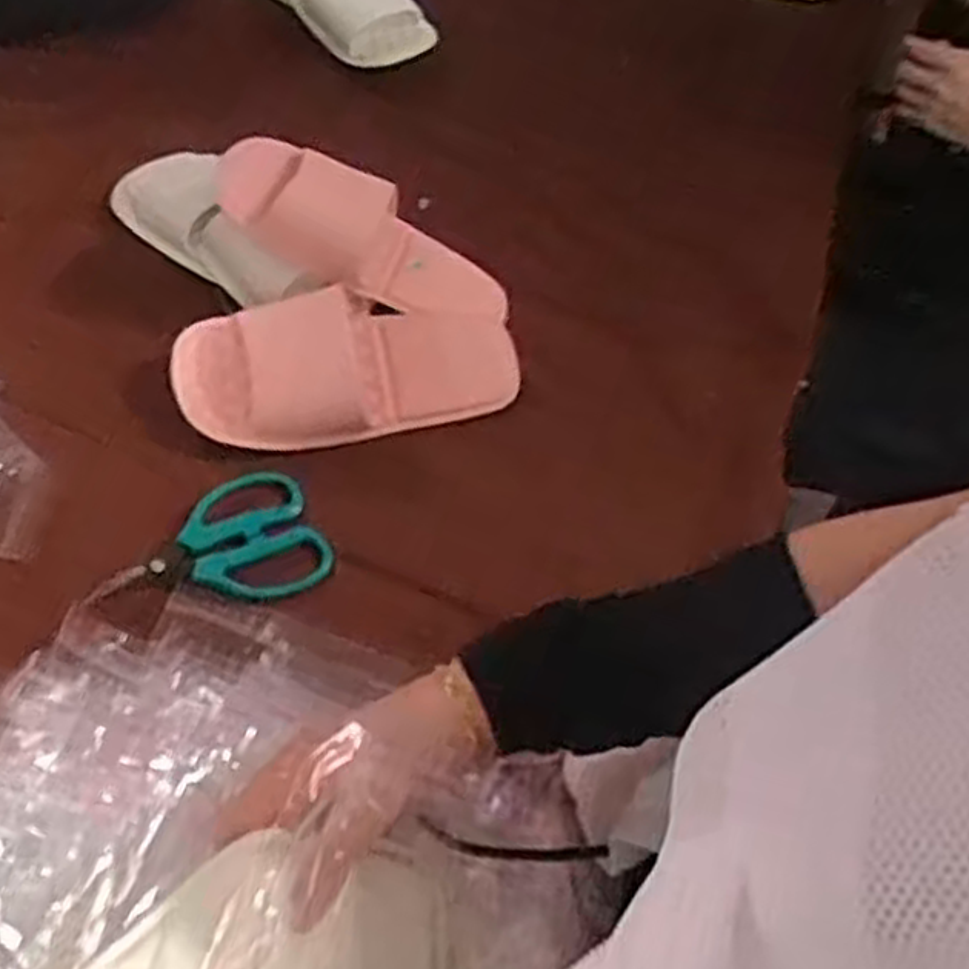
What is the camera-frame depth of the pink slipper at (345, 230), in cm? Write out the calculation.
Edge pixels: (217, 175), (507, 297)
Real size across the line of sight ≈ 22.7 cm
Size in pixels = √((507 − 217)² + (297 − 175)²) = 315 px
Focal length ≈ 1060 px
Depth = focal length × real size / size in pixels = 1060 × 22.7 / 315 = 76.4 cm
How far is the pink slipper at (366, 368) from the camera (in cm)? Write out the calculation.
Edge pixels: (174, 398), (508, 332)
Real size across the line of sight ≈ 23.7 cm
Size in pixels = √((508 − 174)² + (398 − 332)²) = 340 px
Depth = focal length × real size / size in pixels = 1060 × 23.7 / 340 = 73.9 cm
